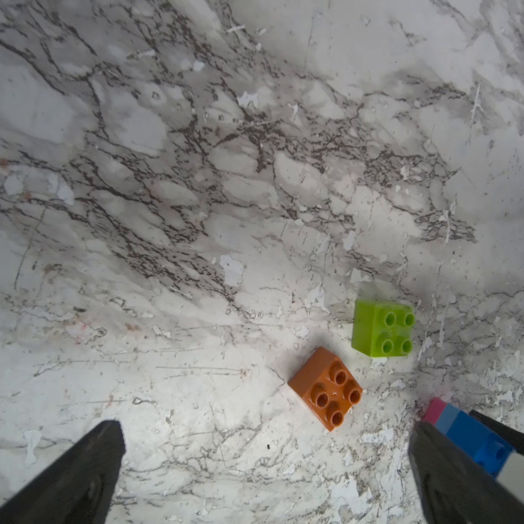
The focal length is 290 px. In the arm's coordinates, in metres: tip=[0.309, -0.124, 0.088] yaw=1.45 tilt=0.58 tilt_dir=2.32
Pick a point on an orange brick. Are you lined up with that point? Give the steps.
Orange brick: pixel (322, 383)
Going straight down, the gripper lands at: (207, 357)
Gap right in the image: about 0.065 m
Gap up in the image: about -0.017 m
Image right, in the arm's axes = (cos(yaw), sin(yaw)) = (cos(1.45), sin(1.45)) = (0.121, 0.993)
Image up, in the arm's axes = (-sin(yaw), cos(yaw)) = (-0.993, 0.121)
Move = gap right * image right + gap up * image up = 0.065 * (0.121, 0.993) + (-0.017) * (-0.993, 0.121) = (0.025, 0.062) m
Target = tip + move = (0.309, -0.124) + (0.025, 0.062) = (0.334, -0.062) m
Length of the move = sqrt(0.025^2 + 0.062^2) = 0.067 m
Lined up (within 0.02 m)? 0.067 >= 0.02, so no
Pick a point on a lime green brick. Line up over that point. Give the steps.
Lime green brick: pixel (384, 321)
Going straight down, the gripper lands at: (207, 357)
Gap right in the image: about 0.105 m
Gap up in the image: about 0.016 m
Image right, in the arm's axes = (cos(yaw), sin(yaw)) = (cos(1.45), sin(1.45)) = (0.121, 0.993)
Image up, in the arm's axes = (-sin(yaw), cos(yaw)) = (-0.993, 0.121)
Move = gap right * image right + gap up * image up = 0.105 * (0.121, 0.993) + 0.016 * (-0.993, 0.121) = (-0.003, 0.106) m
Target = tip + move = (0.309, -0.124) + (-0.003, 0.106) = (0.306, -0.018) m
Length of the move = sqrt((-0.003)^2 + 0.106^2) = 0.106 m
Already lined up (within 0.02 m)? 0.106 >= 0.02, so no
